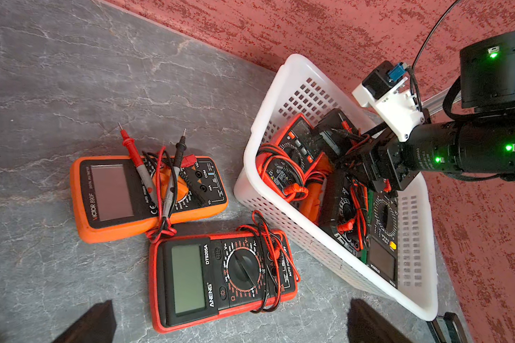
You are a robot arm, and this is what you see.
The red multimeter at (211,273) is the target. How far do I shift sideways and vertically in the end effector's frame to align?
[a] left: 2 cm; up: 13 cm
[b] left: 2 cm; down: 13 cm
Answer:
b
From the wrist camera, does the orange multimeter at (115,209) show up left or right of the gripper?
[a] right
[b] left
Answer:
b
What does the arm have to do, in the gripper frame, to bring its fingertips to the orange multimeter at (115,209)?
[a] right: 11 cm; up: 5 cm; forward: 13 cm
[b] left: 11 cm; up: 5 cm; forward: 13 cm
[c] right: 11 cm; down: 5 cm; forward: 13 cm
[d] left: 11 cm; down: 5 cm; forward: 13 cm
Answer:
d
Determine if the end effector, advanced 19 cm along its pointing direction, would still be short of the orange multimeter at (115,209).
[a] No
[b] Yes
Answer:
a
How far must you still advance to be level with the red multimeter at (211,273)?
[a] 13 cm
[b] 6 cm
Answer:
a
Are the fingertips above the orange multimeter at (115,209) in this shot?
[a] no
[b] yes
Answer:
a
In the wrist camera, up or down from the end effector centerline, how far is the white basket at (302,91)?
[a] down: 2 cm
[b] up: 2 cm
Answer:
b
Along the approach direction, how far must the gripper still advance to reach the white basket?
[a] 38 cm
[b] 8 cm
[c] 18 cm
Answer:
a
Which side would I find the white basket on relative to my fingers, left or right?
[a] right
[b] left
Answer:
a
